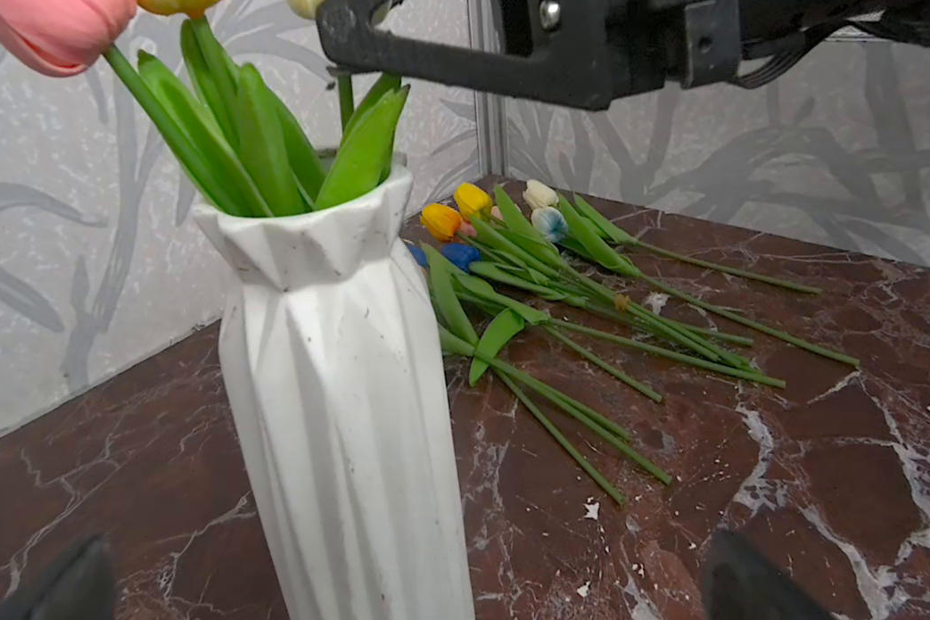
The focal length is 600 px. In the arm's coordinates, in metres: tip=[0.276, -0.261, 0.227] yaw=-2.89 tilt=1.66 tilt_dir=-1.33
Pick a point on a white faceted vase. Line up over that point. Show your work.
White faceted vase: at (331, 343)
Where the gripper would land: below the image
Gap right in the image: about -0.024 m
Gap up in the image: about 0.091 m
Image right, in the arm's axes = (cos(yaw), sin(yaw)) = (cos(-2.89), sin(-2.89)) = (-0.969, -0.249)
Image up, in the arm's axes = (-sin(yaw), cos(yaw)) = (0.249, -0.969)
Move = gap right * image right + gap up * image up = -0.024 * (-0.969, -0.249) + 0.091 * (0.249, -0.969) = (0.046, -0.082) m
Goal = tip + move = (0.276, -0.261) + (0.046, -0.082) = (0.322, -0.343) m
Distance to move = sqrt(0.046^2 + (-0.082)^2) = 0.094 m
Lined up before the move (within 0.02 m)? 0.094 >= 0.02, so no
